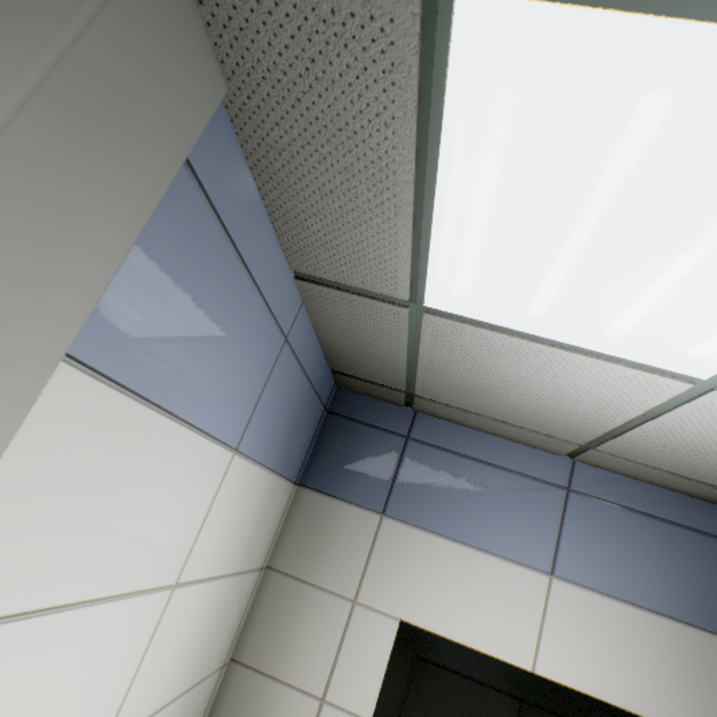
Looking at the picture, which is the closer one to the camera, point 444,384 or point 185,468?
point 185,468

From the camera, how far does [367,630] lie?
230 centimetres

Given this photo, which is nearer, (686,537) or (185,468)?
(185,468)

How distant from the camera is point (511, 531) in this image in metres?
2.44

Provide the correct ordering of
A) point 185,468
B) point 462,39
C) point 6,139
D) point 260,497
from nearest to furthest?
1. point 6,139
2. point 462,39
3. point 185,468
4. point 260,497

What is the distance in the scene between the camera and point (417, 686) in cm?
226

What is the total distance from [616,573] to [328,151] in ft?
8.45

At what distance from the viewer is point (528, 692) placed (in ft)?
6.87

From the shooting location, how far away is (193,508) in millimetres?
1452

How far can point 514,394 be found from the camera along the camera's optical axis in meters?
1.99

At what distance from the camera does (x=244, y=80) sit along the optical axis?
3.25 ft

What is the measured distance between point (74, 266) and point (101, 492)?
547 millimetres

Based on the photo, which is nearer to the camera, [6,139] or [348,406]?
[6,139]

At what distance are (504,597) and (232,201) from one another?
2.37m

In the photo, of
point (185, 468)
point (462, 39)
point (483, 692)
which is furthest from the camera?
point (483, 692)

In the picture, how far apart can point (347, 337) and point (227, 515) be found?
948 mm

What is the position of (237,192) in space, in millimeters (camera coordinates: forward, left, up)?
(1222, 330, 452)

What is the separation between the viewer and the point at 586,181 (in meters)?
0.91

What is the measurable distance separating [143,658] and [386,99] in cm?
178

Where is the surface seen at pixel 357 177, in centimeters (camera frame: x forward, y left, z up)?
(113, 0, 46)

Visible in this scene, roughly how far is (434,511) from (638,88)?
225 centimetres

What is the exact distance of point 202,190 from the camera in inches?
42.6

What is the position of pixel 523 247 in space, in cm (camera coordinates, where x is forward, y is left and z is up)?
(114, -43, 29)
